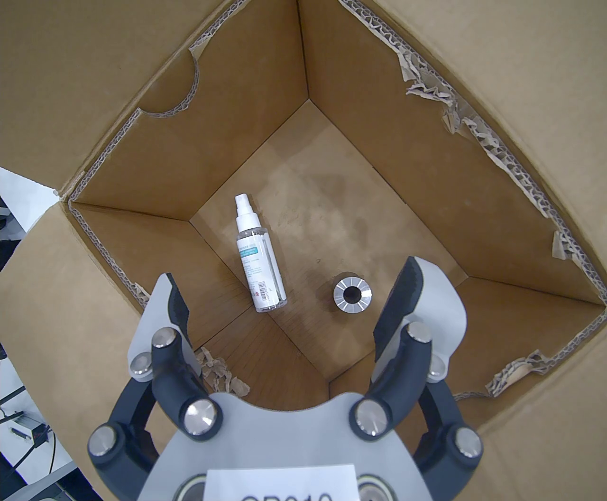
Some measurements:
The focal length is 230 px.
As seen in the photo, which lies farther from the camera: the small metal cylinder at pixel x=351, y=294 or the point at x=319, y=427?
the small metal cylinder at pixel x=351, y=294
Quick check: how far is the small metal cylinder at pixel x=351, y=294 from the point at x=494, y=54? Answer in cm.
about 20.8cm
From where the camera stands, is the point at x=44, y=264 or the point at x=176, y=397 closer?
the point at x=176, y=397
